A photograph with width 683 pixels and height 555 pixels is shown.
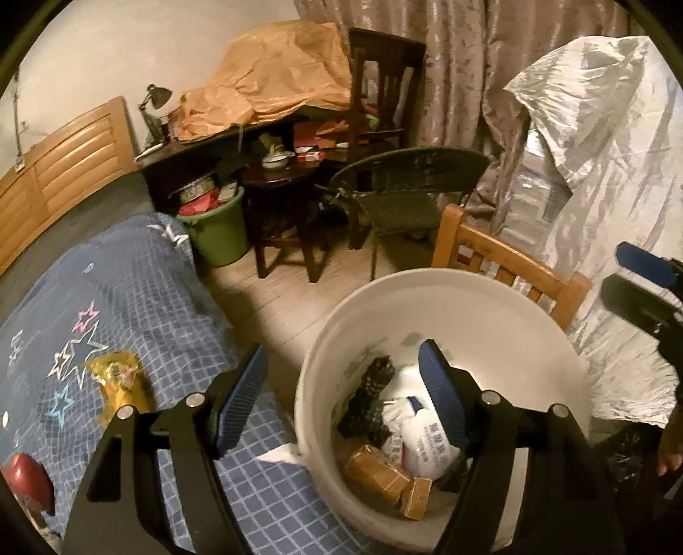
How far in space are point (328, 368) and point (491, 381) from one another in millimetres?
221

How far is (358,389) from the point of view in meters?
0.32

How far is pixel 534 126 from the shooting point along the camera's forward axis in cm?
46.5

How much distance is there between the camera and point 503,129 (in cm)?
73.6

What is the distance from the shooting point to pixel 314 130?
1074mm

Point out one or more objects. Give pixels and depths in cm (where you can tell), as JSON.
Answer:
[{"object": "silvery sheet", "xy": [619, 171]}, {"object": "full green bucket", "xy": [217, 235], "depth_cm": 104.6}, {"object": "wooden chair", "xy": [513, 265], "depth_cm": 32.3}, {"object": "white plastic bag", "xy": [422, 430], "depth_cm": 27.7}, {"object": "wicker chair", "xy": [405, 192], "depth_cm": 67.5}, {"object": "blue star-patterned quilt", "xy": [128, 299], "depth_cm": 28.0}]

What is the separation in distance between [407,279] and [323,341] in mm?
101

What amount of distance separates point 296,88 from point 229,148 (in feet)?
1.40

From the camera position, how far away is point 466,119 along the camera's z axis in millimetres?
797

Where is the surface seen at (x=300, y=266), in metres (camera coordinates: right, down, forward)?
(-0.196, -0.071, 1.159)

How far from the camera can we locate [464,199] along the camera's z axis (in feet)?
3.31

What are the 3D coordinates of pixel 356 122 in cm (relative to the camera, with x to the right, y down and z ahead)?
(4.7, -62.4, 88.9)

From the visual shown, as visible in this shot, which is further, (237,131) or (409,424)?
(237,131)

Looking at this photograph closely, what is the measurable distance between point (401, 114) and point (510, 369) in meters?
1.15

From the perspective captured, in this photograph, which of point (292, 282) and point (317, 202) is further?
point (317, 202)

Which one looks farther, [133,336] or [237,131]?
[237,131]

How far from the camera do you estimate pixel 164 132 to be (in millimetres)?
1128

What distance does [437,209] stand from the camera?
899mm
